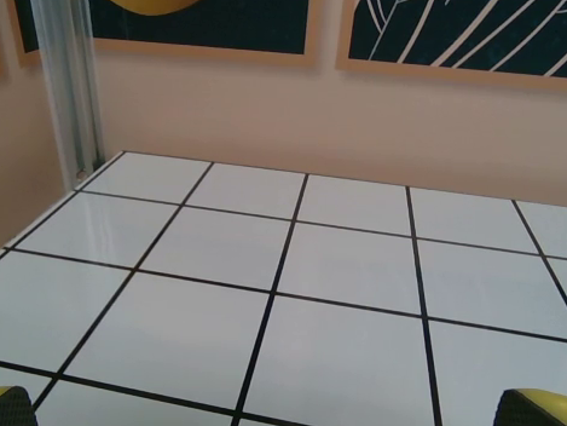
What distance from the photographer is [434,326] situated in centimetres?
30.5

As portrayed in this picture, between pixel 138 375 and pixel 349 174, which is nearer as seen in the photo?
pixel 138 375

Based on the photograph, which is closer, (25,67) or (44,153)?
(25,67)

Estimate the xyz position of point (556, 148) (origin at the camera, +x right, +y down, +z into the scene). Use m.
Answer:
(0.257, -0.060, 0.465)

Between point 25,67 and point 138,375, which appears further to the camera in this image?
point 25,67

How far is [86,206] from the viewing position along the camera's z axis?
410mm

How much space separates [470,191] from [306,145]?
0.565ft

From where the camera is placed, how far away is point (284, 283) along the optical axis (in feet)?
1.093

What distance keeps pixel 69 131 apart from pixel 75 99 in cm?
3.2

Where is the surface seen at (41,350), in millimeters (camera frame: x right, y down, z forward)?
(-139, 79, 262)

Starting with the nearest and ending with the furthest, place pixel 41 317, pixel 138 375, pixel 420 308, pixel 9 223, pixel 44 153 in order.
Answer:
pixel 138 375
pixel 41 317
pixel 420 308
pixel 9 223
pixel 44 153

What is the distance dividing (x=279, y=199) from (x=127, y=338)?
0.683ft

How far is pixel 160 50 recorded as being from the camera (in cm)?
47.5

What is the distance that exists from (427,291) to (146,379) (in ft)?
0.649

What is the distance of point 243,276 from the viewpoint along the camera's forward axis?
1.106ft

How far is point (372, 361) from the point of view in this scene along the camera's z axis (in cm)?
27.5

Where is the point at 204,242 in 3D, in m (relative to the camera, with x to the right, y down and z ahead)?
(-0.062, 0.023, 0.372)

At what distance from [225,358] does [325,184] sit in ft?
0.805

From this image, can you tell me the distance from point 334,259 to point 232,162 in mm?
200

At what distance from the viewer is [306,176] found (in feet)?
1.600

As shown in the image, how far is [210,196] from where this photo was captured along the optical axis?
44.0cm

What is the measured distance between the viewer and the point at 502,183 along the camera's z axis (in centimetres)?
48.5

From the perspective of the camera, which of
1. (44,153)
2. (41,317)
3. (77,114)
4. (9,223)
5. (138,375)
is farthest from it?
(77,114)
